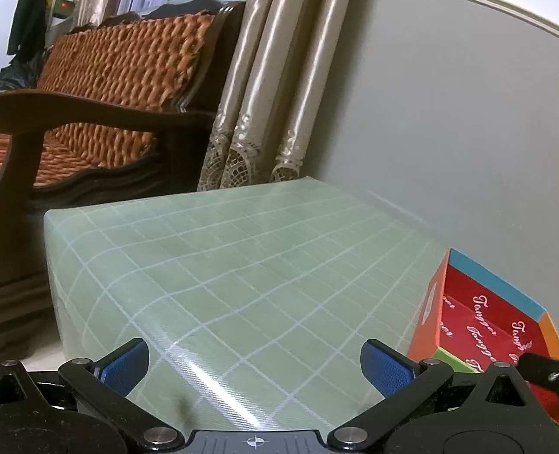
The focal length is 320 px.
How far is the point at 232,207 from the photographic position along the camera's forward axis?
1.267ft

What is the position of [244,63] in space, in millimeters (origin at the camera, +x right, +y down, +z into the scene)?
(-64, -332, 593)

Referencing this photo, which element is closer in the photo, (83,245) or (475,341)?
(83,245)

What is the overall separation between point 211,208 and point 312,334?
0.662 feet

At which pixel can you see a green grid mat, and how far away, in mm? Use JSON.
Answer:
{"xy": [256, 268], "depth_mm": 280}

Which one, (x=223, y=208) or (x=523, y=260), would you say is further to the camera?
(x=523, y=260)

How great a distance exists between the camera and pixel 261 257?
0.300 metres

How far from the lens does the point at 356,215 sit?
1.709 feet

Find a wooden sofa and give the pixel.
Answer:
(83, 94)

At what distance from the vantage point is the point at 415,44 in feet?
1.802

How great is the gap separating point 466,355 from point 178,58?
821 millimetres

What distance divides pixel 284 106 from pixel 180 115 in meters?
0.220

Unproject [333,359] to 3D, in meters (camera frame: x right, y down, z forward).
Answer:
(0.037, 0.089, 0.205)

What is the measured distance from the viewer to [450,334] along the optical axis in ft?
0.904

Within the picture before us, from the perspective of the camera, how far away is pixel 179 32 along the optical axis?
723 millimetres

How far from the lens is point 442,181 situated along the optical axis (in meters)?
0.570

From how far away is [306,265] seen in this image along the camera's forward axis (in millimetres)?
313

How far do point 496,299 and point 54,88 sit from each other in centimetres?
173.2

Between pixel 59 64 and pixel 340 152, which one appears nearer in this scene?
pixel 340 152
